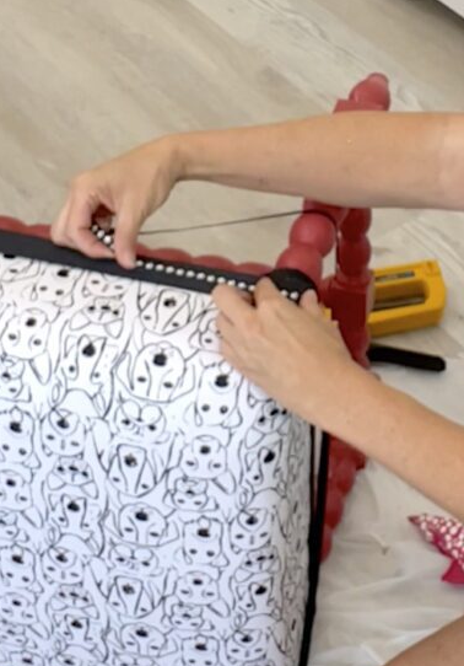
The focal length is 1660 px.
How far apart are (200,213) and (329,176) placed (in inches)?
29.5

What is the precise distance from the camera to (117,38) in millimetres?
2398

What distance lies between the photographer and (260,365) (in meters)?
1.17

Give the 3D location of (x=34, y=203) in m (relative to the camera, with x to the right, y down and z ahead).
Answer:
(-0.25, -0.17, 2.14)

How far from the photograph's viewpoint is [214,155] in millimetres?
1380

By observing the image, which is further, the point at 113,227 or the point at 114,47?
the point at 114,47

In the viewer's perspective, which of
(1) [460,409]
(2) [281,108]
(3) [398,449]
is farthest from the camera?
(2) [281,108]

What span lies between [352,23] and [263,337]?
52.8 inches

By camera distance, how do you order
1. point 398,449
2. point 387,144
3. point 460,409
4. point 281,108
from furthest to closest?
point 281,108 → point 460,409 → point 387,144 → point 398,449

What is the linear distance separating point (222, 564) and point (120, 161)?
33 cm

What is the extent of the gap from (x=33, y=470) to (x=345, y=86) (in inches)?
45.6

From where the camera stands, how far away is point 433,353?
1.95m

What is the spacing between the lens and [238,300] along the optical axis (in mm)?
1187

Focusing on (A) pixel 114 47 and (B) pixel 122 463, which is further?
(A) pixel 114 47

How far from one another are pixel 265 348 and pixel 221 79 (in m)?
1.22

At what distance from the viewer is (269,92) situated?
7.54ft

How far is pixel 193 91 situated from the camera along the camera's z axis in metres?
2.30

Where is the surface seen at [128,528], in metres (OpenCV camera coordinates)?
(-0.08, 0.15, 1.32)

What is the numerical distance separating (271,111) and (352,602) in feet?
2.67

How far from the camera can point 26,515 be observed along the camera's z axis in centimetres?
134

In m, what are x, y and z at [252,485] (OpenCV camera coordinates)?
(0.02, 0.11, 1.26)

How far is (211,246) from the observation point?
2.07 m

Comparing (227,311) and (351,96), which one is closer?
(227,311)
